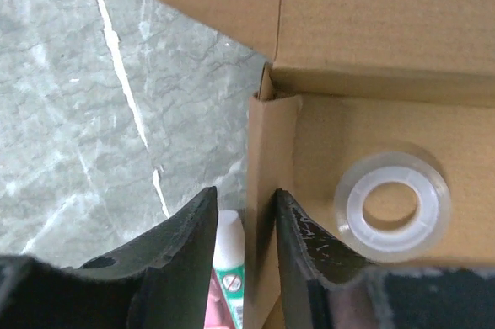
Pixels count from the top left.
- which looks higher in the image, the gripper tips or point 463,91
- point 463,91
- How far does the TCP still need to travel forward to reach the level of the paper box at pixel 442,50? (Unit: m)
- approximately 0.008 meters
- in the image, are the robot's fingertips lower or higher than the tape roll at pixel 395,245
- higher
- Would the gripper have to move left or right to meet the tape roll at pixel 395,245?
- right
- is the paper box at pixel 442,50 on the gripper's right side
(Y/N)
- Y
